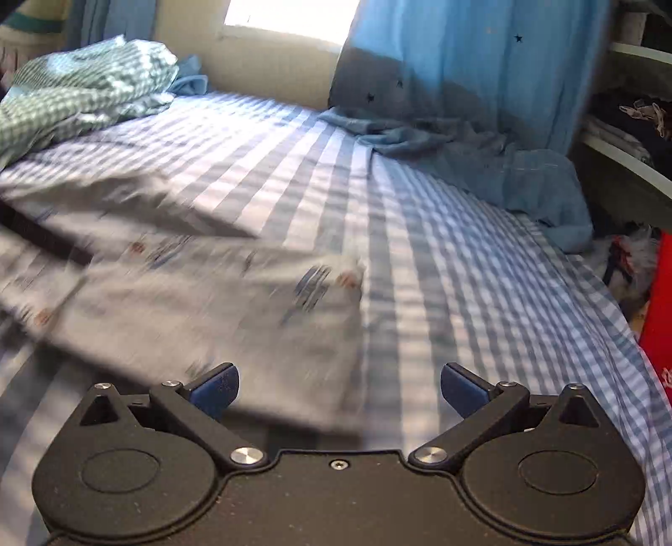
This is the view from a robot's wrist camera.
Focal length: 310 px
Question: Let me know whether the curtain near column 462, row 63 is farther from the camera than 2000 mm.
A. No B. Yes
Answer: A

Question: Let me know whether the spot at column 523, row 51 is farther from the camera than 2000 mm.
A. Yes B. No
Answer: B

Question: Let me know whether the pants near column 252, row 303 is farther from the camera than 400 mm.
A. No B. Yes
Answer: A

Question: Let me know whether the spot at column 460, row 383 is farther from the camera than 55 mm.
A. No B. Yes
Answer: B

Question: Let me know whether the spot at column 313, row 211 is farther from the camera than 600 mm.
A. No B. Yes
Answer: A

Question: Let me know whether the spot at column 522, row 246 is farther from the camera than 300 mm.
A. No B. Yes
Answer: B

